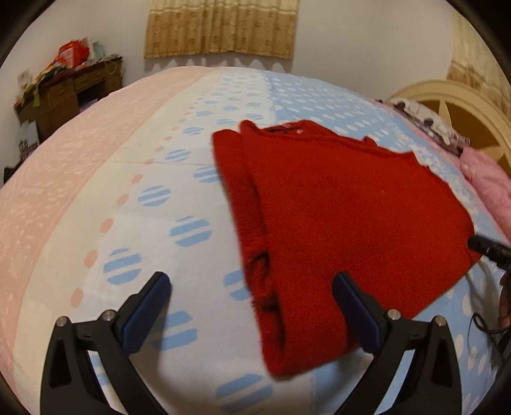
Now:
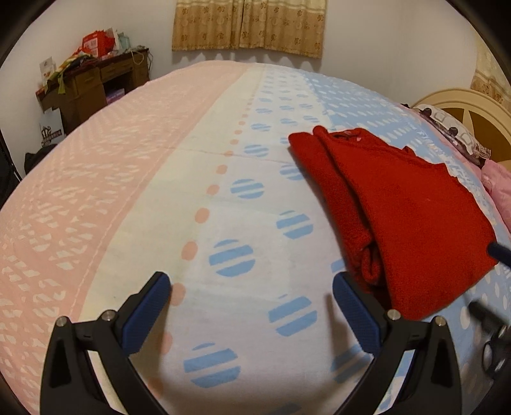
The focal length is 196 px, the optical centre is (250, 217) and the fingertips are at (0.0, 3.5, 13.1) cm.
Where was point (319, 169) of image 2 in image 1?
[231, 167]
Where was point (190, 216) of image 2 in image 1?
[97, 226]
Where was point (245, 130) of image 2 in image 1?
[175, 136]
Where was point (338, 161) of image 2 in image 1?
[249, 156]
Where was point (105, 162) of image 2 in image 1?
[50, 179]
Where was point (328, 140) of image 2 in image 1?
[252, 134]
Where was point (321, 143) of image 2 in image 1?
[240, 139]
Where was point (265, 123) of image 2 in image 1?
[199, 126]
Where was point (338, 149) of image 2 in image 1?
[262, 144]
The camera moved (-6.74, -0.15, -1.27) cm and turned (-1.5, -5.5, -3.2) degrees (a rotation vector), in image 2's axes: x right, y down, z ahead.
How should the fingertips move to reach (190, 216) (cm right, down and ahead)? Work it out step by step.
Match in image 1: (97, 226)
Lens distortion: too large to triangulate
Depth by eye ≈ 15.5 cm
Right of the camera ≈ -4.9 cm
Down from the camera ≈ -0.1 cm
From the fingertips = (right, down, depth) − fingertips = (-4.9, -0.1, 15.5) − (0.0, 3.5, 13.1) = (-4.9, -3.6, 2.4) cm
Between the fingers? no
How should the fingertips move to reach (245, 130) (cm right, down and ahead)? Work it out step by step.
Match in image 1: (175, 136)
Lens distortion: too large to triangulate
Depth by eye ≈ 25.8 cm
Right of the camera ≈ -0.7 cm
Down from the camera ≈ -12.4 cm
From the fingertips = (right, down, depth) − fingertips = (-0.7, -12.4, 25.8) − (0.0, 3.5, 13.1) = (-0.7, -15.9, 12.7) cm
Between the fingers? no
